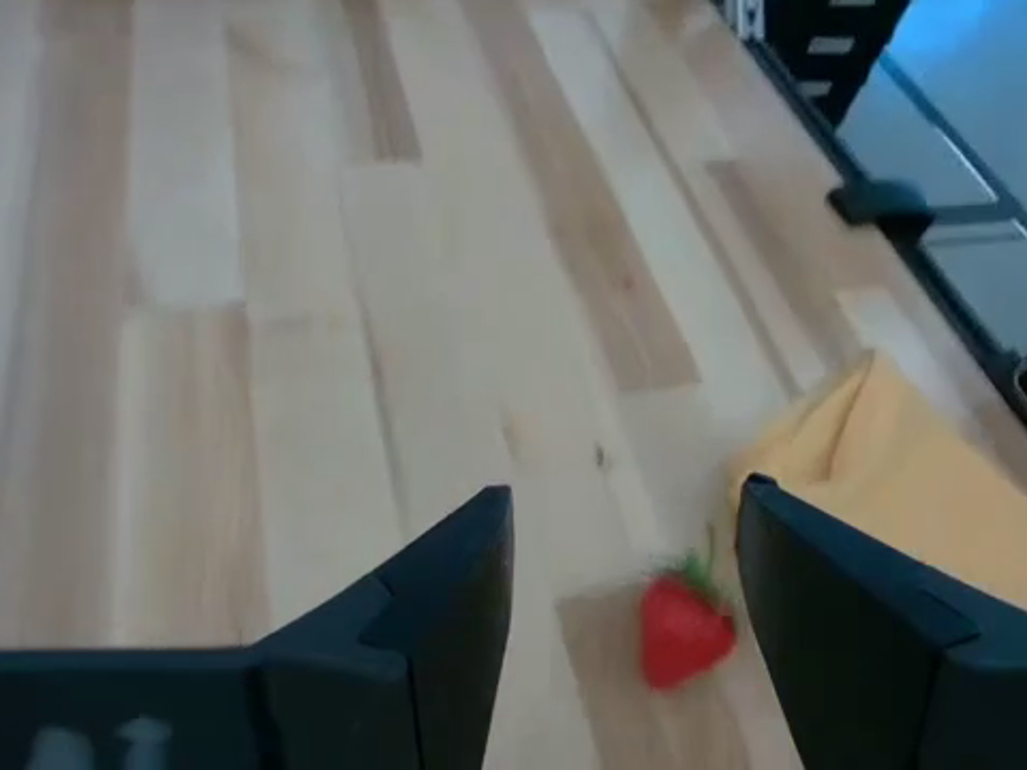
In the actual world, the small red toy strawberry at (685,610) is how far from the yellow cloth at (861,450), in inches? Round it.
4 inches

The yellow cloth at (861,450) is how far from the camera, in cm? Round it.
25 centimetres

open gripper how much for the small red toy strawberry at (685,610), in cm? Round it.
3 centimetres

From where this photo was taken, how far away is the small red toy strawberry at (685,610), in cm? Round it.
21 centimetres

